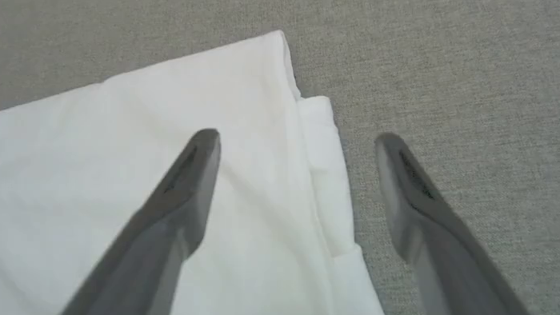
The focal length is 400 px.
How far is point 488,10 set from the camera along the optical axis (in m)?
0.186

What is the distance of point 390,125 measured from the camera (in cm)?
17.8

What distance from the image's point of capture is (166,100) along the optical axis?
20.9cm

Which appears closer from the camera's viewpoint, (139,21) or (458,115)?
(458,115)

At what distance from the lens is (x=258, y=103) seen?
0.189 metres

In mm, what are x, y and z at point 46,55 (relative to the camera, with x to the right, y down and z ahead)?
(-166, -72, 268)

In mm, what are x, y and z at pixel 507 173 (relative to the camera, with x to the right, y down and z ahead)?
(95, 7, 165)

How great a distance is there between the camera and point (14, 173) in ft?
0.743

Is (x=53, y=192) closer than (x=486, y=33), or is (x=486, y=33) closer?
(x=486, y=33)

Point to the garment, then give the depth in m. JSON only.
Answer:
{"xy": [51, 202], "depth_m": 0.214}

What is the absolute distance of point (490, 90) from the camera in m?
0.176

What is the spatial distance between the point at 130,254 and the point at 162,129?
0.467 ft

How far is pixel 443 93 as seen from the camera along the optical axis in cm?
17.9

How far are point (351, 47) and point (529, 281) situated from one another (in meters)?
0.126

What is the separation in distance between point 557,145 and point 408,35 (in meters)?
0.082

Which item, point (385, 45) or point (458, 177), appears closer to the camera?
point (458, 177)

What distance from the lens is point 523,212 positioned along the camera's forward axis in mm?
159

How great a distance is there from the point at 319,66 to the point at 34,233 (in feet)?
0.567
